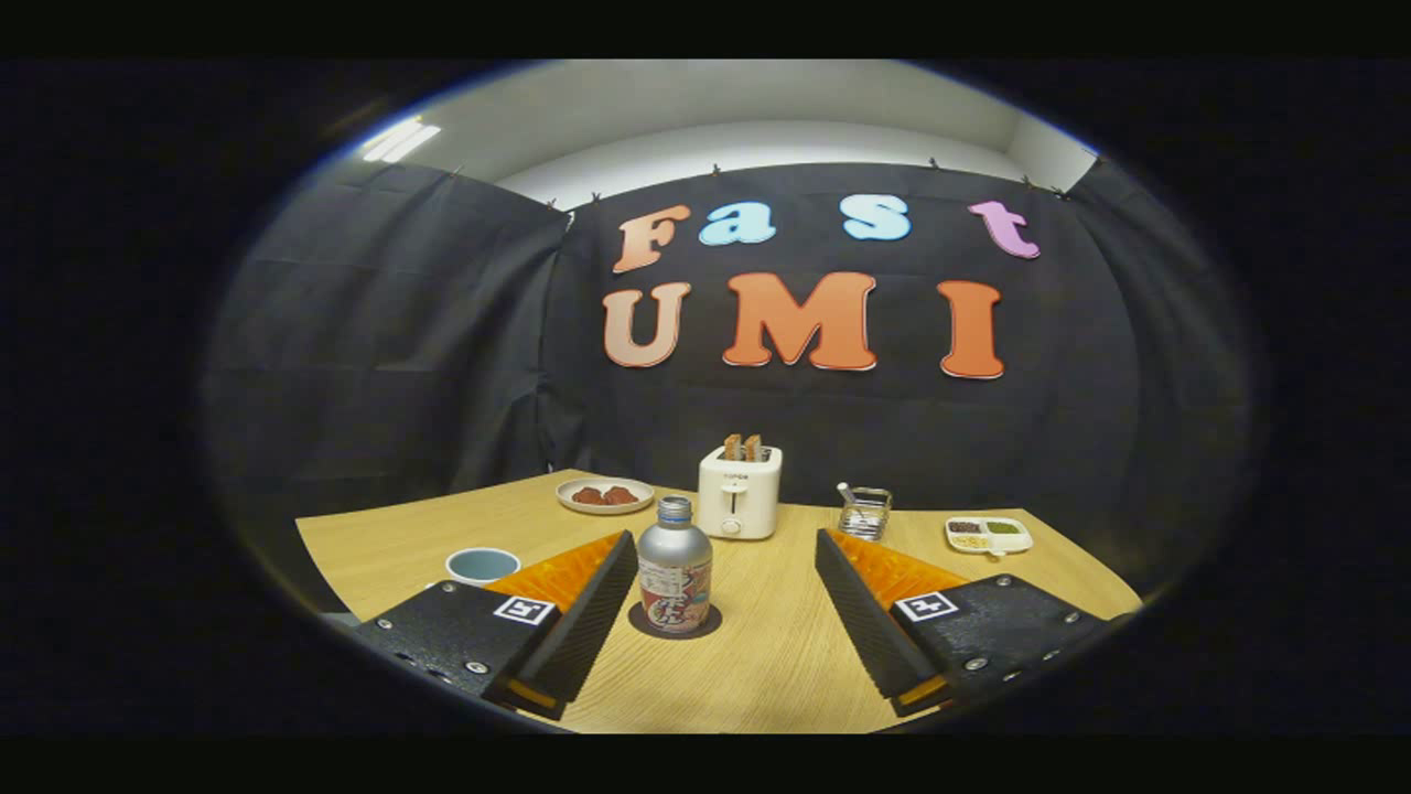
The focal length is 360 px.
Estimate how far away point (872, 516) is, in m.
0.56
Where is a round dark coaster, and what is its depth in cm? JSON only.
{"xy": [710, 621], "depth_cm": 32.7}
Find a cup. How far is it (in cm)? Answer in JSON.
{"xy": [482, 566], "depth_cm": 27.5}
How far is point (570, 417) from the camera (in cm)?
110.3
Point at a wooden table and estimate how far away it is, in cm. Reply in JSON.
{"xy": [772, 662], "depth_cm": 25.5}
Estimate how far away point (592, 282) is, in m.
1.09
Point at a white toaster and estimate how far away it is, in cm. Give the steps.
Position in the image: (739, 494)
Edges: (698, 484), (778, 491)
Apparent span = sqrt((778 - 698)^2 + (491 - 484)^2) = 80 px
Real span: about 13.0 cm
Depth = focal length * real span / apparent span = 360 * 13.0 / 80 = 58.5 cm
